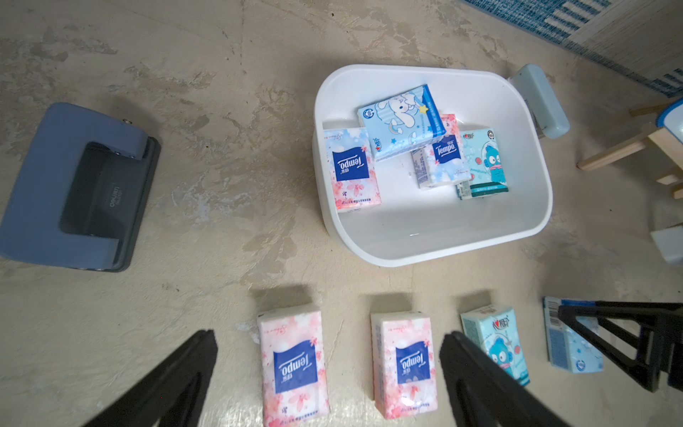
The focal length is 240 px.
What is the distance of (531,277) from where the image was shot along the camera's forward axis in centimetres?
30.2

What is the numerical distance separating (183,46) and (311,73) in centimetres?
12.7

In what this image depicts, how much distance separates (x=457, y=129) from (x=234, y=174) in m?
0.25

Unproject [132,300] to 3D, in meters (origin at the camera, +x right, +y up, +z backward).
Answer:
(-0.153, -0.068, -0.185)

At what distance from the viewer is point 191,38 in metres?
0.24

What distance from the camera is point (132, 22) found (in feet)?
0.73

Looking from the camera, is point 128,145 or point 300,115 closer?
point 128,145

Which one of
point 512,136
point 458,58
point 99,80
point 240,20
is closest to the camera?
point 99,80

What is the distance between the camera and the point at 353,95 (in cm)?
24.3

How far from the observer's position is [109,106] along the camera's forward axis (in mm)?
205

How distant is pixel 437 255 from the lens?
0.19 meters

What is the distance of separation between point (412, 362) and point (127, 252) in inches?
9.74

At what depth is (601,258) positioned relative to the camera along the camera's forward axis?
1.133ft

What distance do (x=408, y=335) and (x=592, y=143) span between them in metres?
0.45

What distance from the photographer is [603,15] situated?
0.39 m

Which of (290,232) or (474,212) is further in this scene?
(474,212)

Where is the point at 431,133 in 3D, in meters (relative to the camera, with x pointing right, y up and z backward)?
(0.101, 0.069, -0.239)
